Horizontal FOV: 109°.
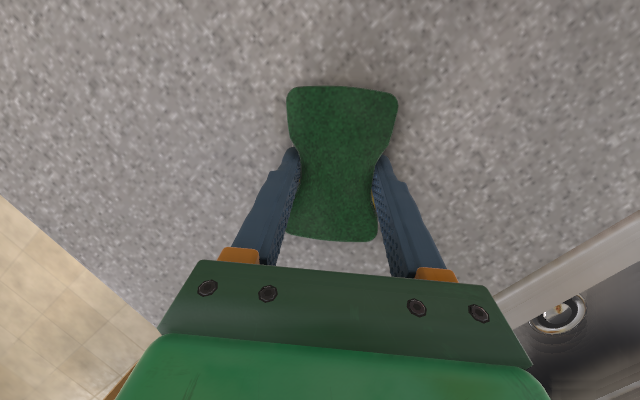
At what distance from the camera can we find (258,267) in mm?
63

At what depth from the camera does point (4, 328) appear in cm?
146.4

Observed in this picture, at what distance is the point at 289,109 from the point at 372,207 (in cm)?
8.0

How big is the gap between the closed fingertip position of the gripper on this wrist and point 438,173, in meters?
0.077

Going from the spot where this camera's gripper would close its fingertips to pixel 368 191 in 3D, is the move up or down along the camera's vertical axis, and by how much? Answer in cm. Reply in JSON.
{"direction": "down", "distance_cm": 2.2}

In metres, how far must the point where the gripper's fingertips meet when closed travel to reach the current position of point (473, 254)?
0.134

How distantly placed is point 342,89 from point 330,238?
0.302 ft

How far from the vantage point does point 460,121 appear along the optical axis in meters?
0.161

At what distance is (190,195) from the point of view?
0.187 meters

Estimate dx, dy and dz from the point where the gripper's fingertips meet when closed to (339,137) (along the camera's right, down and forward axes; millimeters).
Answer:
(0, -9, -29)

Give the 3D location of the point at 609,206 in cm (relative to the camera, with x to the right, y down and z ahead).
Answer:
(21.3, 0.5, 16.9)

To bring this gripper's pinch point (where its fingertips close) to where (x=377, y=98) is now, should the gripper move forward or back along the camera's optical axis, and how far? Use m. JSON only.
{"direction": "back", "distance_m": 0.035}

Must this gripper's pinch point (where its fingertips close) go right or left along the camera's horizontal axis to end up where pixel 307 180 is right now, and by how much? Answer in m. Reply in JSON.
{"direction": "left", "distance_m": 0.020}

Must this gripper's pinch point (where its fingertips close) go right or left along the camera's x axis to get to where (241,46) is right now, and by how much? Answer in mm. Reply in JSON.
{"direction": "left", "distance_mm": 66}

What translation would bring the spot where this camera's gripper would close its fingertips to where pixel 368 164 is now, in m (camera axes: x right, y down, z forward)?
(0.018, 0.006, -0.024)

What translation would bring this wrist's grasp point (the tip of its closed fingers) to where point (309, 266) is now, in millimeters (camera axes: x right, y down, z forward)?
(-21, 85, 31)

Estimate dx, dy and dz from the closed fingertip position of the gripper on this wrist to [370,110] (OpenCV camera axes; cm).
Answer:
(1.7, -2.4, -3.3)

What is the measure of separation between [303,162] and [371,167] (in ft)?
0.140

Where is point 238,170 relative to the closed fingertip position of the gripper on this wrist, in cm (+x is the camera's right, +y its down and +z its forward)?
(-7.6, 0.5, 1.4)

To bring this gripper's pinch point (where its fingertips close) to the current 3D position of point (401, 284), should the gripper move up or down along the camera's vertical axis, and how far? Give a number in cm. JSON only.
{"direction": "down", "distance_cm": 5.1}
